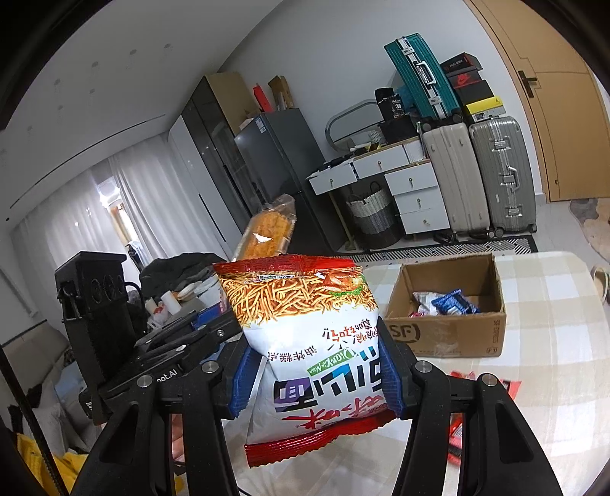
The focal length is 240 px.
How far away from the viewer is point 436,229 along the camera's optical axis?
1.719 metres

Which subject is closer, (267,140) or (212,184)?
(267,140)

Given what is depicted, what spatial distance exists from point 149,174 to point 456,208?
14.156 feet

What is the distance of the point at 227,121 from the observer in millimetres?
2223

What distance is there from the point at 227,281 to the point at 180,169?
4287 mm

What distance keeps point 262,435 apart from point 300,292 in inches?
2.69

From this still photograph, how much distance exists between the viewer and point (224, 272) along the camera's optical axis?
0.107 meters

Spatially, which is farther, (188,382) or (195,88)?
(195,88)

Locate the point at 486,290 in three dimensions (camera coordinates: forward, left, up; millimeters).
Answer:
(421, -384, -57)

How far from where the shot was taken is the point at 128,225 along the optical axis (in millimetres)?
3114

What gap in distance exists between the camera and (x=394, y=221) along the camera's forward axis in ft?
6.672

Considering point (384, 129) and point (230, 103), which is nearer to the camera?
point (384, 129)

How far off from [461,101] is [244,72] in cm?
266.6

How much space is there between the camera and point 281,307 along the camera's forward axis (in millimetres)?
95

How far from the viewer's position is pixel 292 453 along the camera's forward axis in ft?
0.272

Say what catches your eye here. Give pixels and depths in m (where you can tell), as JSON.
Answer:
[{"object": "open cardboard box", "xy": [450, 336], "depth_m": 0.332}, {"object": "cake-roll packet", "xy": [267, 233]}, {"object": "fridge", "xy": [278, 160], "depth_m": 2.169}, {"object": "table", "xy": [540, 318]}]

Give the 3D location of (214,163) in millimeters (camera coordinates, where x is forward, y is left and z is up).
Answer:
(2790, 1401, 1402)

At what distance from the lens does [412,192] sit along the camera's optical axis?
5.512ft
